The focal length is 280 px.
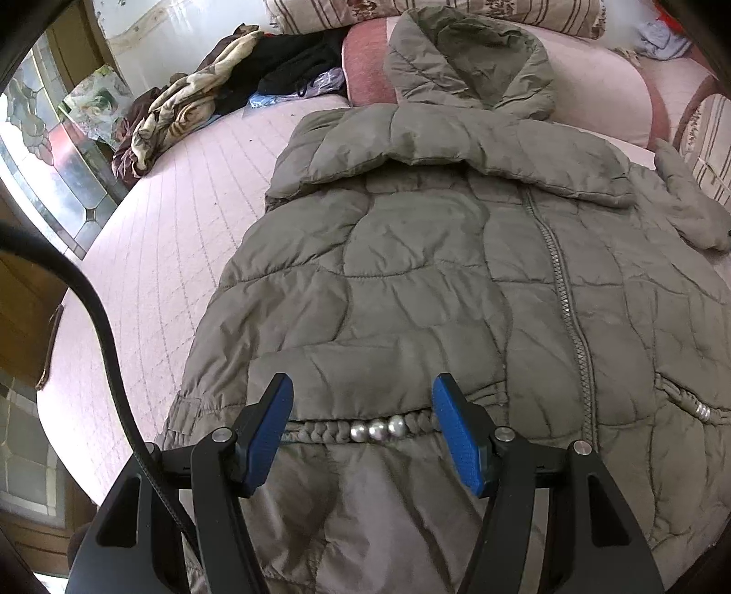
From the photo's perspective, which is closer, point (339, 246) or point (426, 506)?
point (426, 506)

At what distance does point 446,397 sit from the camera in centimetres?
9.7

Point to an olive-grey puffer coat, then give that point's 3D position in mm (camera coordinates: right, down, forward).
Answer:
[434,274], at (44, -19, 169)

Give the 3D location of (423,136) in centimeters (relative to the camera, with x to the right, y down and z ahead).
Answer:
(5.0, -14.2, 20.2)

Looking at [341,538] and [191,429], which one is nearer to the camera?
[341,538]

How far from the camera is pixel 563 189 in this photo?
0.658ft

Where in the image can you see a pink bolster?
[599, 87]

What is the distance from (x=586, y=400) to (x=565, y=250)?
0.378 ft

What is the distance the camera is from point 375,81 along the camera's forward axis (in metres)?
0.427

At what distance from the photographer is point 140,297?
9.80 inches

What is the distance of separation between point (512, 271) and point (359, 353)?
0.113 meters

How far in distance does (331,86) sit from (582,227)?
576 mm

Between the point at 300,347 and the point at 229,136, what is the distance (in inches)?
20.68

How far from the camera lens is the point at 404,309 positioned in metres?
0.159

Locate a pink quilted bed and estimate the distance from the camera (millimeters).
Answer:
(151, 238), 316 millimeters

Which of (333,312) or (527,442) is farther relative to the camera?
(333,312)

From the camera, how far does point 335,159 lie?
8.53 inches

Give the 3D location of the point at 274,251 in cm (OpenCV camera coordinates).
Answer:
(-6.5, -3.9, 19.6)

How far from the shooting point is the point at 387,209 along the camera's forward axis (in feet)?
0.697

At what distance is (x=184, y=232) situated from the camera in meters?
0.297
